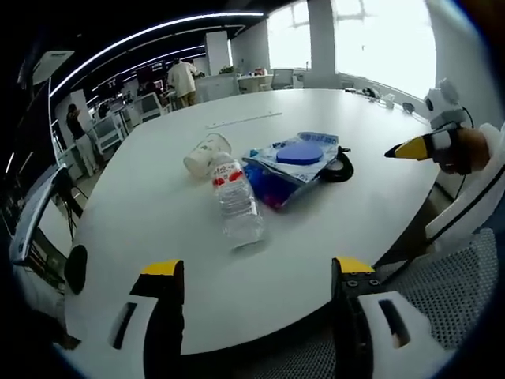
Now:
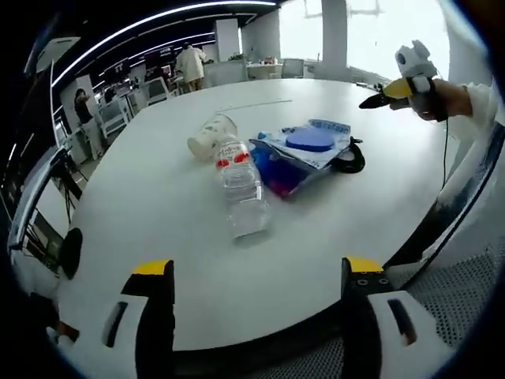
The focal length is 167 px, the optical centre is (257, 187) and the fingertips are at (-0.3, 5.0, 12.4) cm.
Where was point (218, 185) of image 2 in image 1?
[214, 200]
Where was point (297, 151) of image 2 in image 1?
[287, 166]
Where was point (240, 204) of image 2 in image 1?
[236, 218]
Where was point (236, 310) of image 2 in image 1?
[239, 313]
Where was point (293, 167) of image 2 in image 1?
[284, 181]
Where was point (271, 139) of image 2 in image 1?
[263, 155]
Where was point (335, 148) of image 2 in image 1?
[323, 160]
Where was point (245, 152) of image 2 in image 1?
[239, 170]
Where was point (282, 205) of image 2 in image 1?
[276, 217]
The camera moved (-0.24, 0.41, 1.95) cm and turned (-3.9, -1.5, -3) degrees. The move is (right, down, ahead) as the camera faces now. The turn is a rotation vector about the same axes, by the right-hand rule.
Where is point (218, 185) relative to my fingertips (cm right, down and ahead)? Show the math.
Same point in image 1: (214, 200)
Lens distortion: small
With the camera's turn undone = (214, 200) rotated by (3.9, 1.5, 3) degrees = (218, 186)
Shift in y = 186 - 185 = 1 px, too small to triangulate
Estimated depth ~ 25.6 cm
Right of the camera ~ -6.2 cm
Down from the camera ~ -0.4 cm
From the fingertips = (right, down, depth) - fingertips = (-6.2, -0.4, 25.6) - (-0.3, 5.0, 12.4) = (-5.9, -5.4, 13.2) cm
Between the fingers? no
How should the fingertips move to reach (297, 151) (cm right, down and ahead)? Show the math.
Same point in image 1: (287, 166)
Lens distortion: small
With the camera's turn undone = (287, 166) rotated by (3.9, 1.5, 3) degrees = (293, 156)
Shift in y = 156 - 151 = 5 px, too small to triangulate
Estimated depth ~ 22.7 cm
Right of the camera ~ 5.6 cm
Down from the camera ~ -5.1 cm
From the fingertips = (right, down, depth) - fingertips = (5.6, -5.1, 22.7) - (-0.3, 5.0, 12.4) = (5.9, -10.1, 10.3) cm
Between the fingers? no
